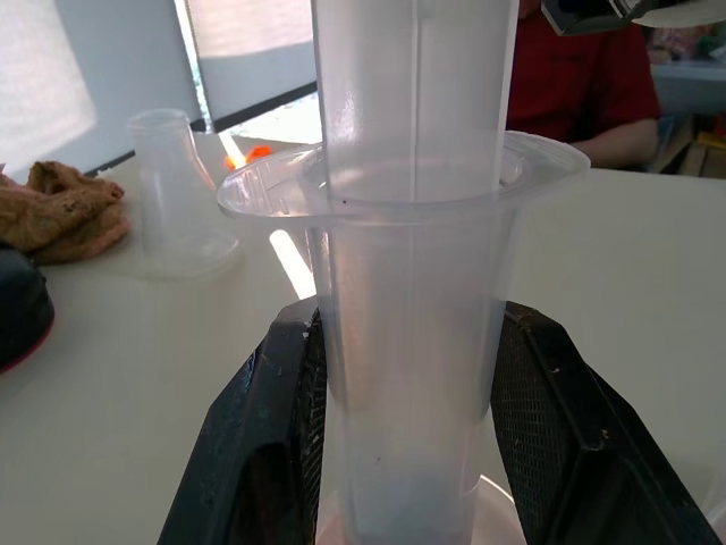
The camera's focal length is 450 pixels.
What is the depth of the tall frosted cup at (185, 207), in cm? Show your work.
Physical size ≈ 14.5 cm
Opposite edges: (176, 109), (192, 276)
Size in pixels = √((192 − 176)² + (276 − 109)²) = 168 px
Distance = focal length × physical size ÷ size in pixels = 450 × 14.5 ÷ 168 = 38.8 cm
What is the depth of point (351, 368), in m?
0.086
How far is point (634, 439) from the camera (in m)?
0.060
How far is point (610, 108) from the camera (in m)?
0.863
